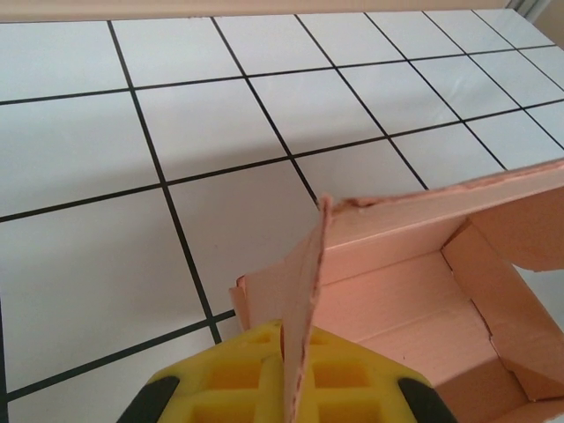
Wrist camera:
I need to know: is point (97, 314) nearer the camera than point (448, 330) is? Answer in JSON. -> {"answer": true}
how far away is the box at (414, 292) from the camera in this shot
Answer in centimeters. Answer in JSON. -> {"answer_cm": 22.2}
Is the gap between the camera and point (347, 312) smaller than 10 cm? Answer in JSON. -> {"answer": false}
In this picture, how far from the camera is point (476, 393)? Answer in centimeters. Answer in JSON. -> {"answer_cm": 20.3}
